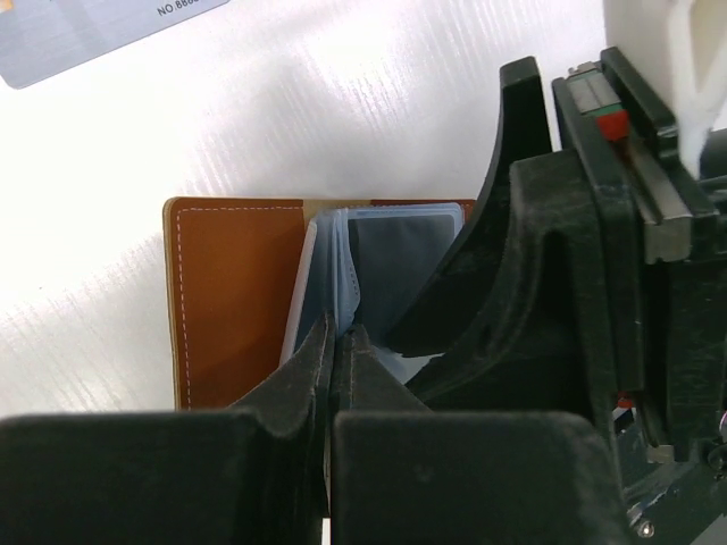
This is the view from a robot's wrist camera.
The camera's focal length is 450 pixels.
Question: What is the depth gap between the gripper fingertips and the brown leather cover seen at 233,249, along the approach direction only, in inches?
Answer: 1.4 inches

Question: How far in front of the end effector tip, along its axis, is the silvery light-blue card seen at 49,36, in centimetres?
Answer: 8.1 centimetres

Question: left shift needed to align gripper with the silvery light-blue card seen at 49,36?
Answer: yes

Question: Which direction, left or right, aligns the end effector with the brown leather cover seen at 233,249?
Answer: left

